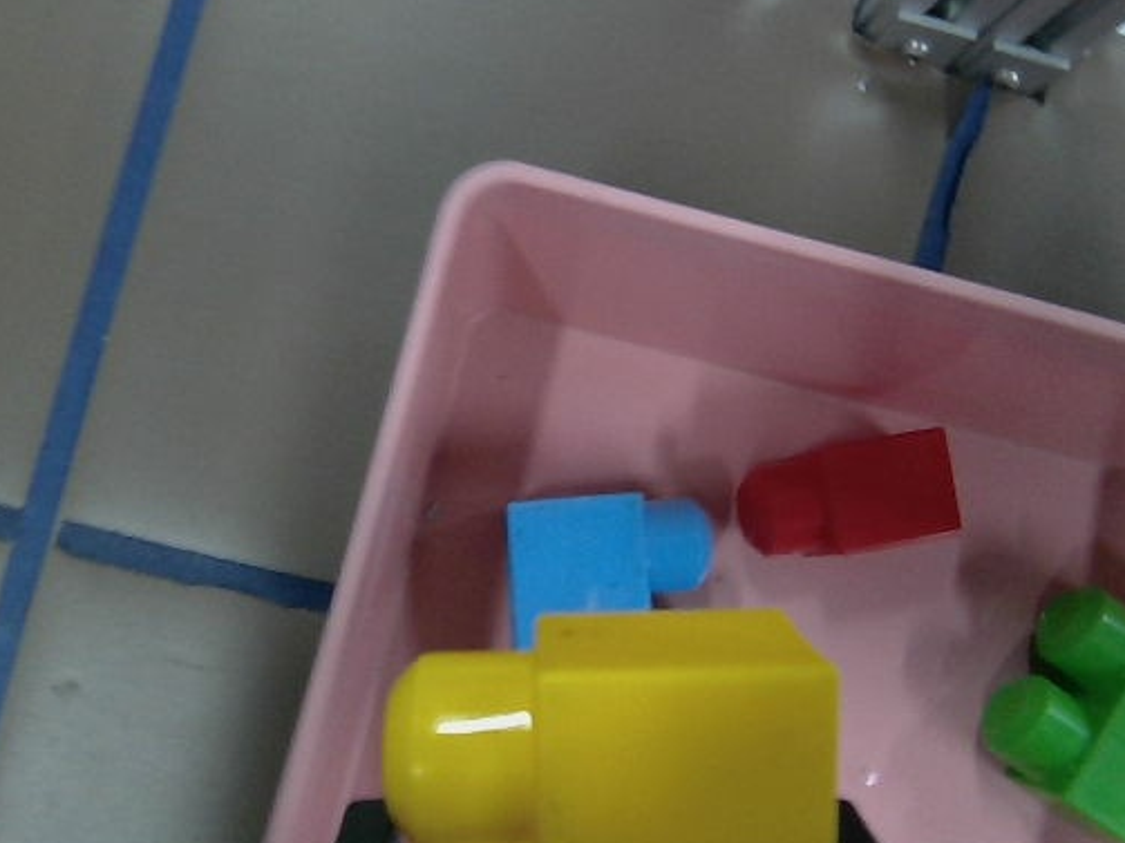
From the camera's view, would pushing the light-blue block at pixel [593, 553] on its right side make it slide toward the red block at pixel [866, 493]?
no
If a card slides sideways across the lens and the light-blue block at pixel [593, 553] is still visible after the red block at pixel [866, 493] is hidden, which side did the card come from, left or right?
right
